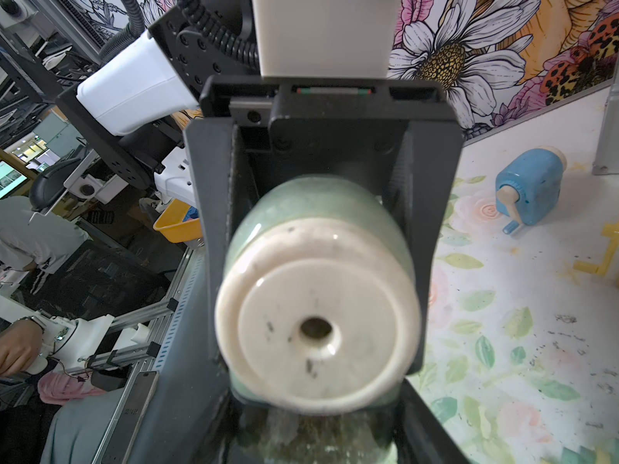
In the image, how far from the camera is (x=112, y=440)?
1.701 feet

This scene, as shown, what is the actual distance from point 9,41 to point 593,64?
1002 mm

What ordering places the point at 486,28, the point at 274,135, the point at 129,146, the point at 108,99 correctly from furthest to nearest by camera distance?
the point at 486,28, the point at 129,146, the point at 108,99, the point at 274,135

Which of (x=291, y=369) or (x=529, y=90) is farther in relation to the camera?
(x=529, y=90)

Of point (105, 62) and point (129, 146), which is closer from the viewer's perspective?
point (105, 62)

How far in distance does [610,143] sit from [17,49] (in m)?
0.900

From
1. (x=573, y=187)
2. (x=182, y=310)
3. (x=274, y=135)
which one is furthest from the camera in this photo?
(x=182, y=310)

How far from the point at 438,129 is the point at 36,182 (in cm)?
58.7

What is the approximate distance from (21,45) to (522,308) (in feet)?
2.787

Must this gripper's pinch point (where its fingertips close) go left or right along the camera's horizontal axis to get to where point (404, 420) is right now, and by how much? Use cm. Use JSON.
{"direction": "right", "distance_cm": 2.6}

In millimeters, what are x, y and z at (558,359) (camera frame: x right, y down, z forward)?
(275, 131, 277)

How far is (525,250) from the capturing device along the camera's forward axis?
14.22 inches

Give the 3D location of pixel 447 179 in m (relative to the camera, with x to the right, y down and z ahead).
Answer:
(0.045, -0.016, 0.085)

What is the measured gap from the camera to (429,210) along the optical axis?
0.280ft

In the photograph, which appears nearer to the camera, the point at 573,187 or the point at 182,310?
the point at 573,187

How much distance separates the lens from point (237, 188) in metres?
0.095

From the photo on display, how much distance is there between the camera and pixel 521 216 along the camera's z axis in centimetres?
36.5

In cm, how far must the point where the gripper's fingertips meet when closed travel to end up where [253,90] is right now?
11.1

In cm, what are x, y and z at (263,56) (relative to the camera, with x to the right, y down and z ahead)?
(-1.8, -6.4, 10.5)

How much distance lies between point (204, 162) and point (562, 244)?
0.453m

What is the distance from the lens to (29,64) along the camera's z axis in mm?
436

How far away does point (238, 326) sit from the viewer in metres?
0.059

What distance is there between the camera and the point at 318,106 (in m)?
0.095

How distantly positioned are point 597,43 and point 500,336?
0.526m

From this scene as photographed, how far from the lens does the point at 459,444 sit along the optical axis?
0.276m

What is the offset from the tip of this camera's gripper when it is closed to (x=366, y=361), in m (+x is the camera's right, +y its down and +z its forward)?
(0.012, -0.026, -0.033)

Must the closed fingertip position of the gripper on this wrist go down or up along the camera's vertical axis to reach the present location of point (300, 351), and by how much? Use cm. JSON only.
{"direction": "up", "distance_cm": 2.8}
